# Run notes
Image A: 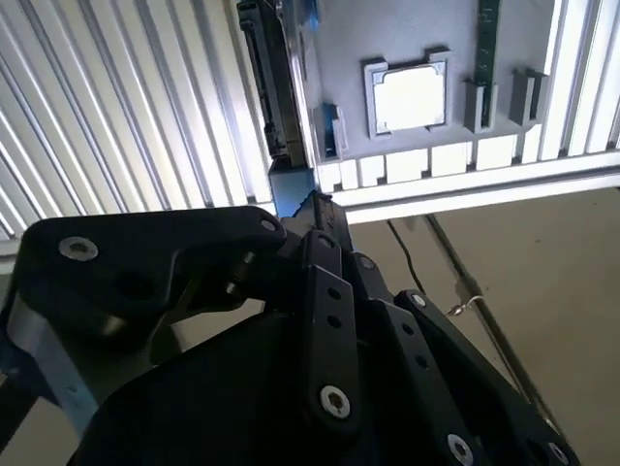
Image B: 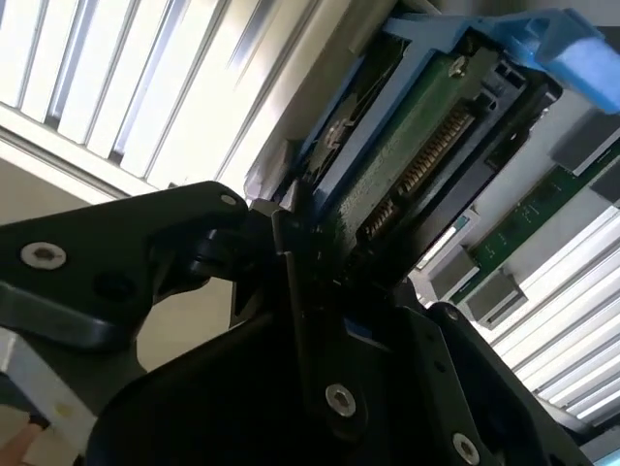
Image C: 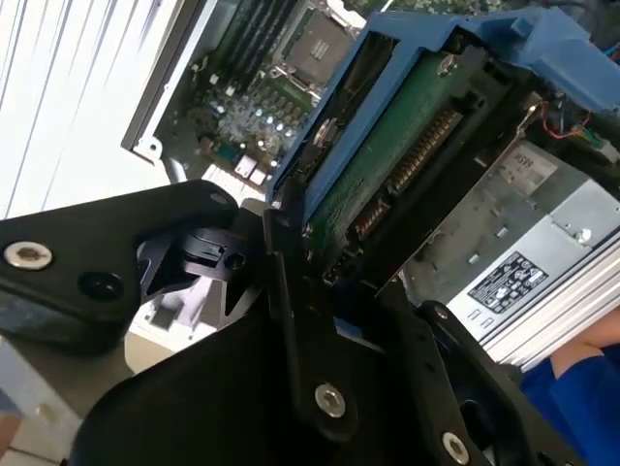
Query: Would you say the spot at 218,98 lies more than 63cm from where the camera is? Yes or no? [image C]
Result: no
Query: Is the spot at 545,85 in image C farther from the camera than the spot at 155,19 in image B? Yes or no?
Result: no
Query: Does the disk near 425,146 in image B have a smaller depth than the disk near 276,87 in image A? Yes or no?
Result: yes
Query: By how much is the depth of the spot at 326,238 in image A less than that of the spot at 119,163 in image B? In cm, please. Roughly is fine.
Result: 13
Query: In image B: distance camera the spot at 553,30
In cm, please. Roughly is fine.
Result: 8
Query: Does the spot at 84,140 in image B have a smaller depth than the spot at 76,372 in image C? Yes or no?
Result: no
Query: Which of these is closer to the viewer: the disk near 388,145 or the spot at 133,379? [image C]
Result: spot at 133,379
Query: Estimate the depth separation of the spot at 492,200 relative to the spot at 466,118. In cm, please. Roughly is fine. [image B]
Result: 15
